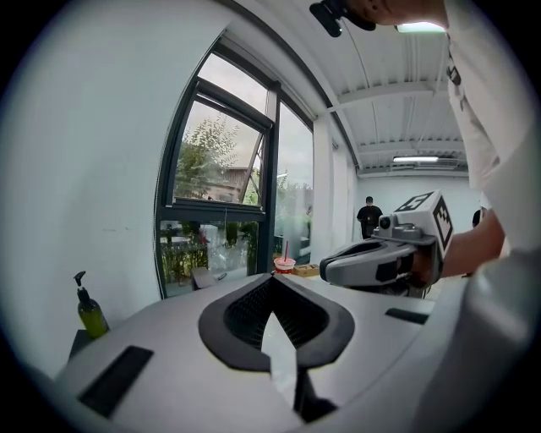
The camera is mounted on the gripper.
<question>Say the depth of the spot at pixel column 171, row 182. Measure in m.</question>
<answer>0.53</answer>
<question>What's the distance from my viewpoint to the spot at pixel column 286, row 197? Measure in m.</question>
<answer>1.48</answer>
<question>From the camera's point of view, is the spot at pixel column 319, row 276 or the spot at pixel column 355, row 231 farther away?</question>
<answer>spot at pixel column 355, row 231</answer>
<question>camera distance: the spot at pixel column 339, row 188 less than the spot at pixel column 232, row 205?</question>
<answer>nope</answer>
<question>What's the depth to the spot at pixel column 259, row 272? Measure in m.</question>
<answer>1.07</answer>
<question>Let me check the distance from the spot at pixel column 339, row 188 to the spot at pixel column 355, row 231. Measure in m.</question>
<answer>1.55</answer>
